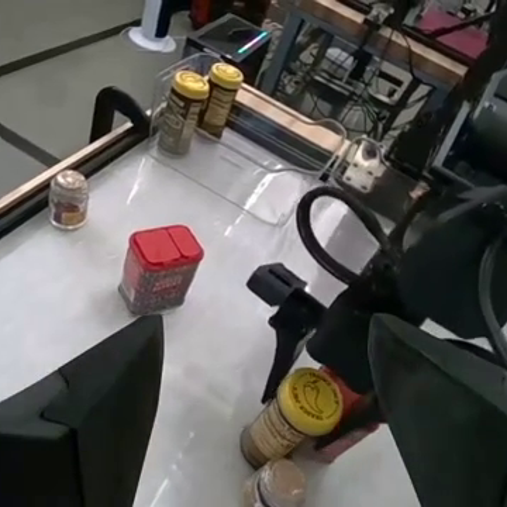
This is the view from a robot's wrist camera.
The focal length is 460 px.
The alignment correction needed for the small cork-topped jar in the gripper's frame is 0.022 metres right and 0.225 metres down.
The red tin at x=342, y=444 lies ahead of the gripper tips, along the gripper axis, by 0.214 metres.
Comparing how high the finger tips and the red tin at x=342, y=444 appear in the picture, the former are higher.
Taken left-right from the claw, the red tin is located 0.086 metres right.
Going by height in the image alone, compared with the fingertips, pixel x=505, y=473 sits lower.
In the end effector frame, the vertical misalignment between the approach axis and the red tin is 0.227 metres down.
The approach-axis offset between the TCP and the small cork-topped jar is 0.170 metres.
